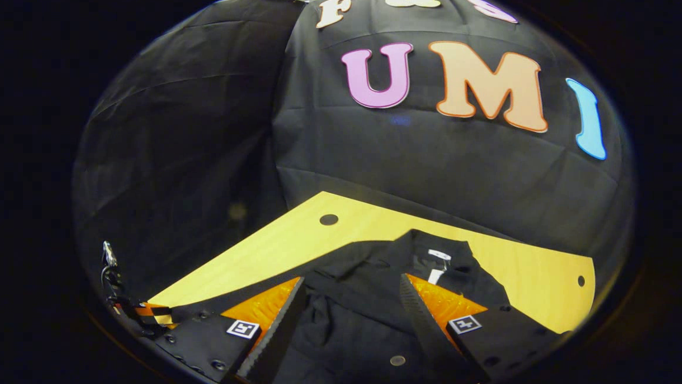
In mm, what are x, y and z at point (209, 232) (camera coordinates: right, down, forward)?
(-598, 184, 713)

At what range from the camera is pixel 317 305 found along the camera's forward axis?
251 millimetres

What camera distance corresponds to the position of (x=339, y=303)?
0.258 metres

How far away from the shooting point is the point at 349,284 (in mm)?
295

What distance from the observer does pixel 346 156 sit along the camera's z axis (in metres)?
0.777

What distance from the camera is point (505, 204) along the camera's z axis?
430 millimetres

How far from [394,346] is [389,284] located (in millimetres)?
130

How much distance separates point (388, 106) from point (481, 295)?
65.7 centimetres

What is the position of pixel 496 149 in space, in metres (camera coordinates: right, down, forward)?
(0.443, -0.156, 0.415)

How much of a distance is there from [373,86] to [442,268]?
66.7 centimetres

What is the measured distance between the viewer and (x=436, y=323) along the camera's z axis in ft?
0.214

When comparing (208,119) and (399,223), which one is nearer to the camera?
(399,223)

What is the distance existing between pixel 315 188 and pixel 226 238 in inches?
20.86

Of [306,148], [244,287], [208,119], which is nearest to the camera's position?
[244,287]

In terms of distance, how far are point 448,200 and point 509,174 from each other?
0.775 feet

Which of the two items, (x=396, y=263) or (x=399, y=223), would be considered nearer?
(x=396, y=263)

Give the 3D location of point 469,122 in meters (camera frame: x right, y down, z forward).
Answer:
(0.369, -0.245, 0.447)

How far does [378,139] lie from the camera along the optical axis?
66.4 cm

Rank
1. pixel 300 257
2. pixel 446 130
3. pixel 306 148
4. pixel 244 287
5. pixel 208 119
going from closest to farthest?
1. pixel 244 287
2. pixel 300 257
3. pixel 446 130
4. pixel 208 119
5. pixel 306 148

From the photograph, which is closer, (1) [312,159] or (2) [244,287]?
(2) [244,287]

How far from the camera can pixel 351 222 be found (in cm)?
47.9

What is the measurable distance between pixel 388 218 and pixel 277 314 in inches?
17.46

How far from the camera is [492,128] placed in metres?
0.401
